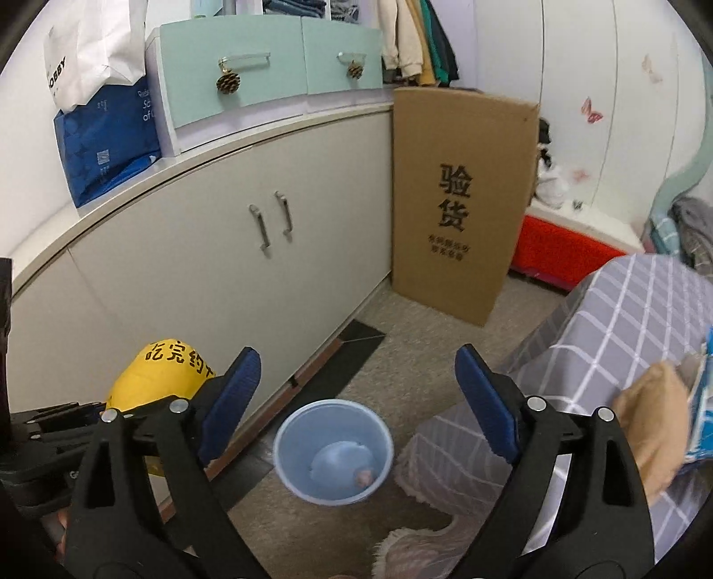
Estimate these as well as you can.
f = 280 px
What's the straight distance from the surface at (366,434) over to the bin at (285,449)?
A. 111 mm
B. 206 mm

B.

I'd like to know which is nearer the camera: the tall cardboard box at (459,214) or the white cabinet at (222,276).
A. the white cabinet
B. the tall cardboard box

A.

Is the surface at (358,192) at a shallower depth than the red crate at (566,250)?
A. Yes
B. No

A.

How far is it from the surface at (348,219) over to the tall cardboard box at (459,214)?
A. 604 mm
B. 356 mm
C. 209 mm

B.

